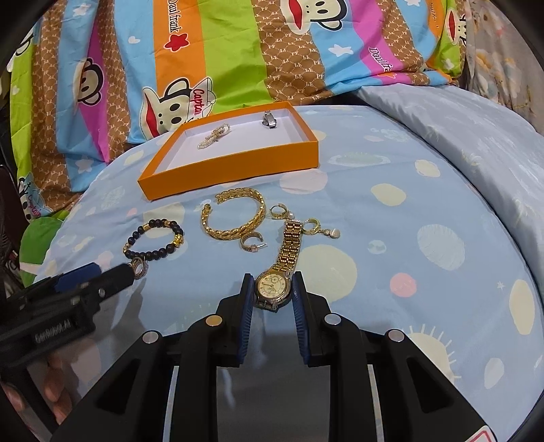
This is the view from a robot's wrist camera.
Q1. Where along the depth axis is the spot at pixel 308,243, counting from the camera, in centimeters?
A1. About 15.2 centimetres.

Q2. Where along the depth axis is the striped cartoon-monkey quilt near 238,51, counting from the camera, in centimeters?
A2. About 37.3 centimetres.

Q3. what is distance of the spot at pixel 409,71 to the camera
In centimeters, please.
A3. About 38.5 centimetres.

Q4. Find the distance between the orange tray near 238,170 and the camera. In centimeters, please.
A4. About 21.1 centimetres.

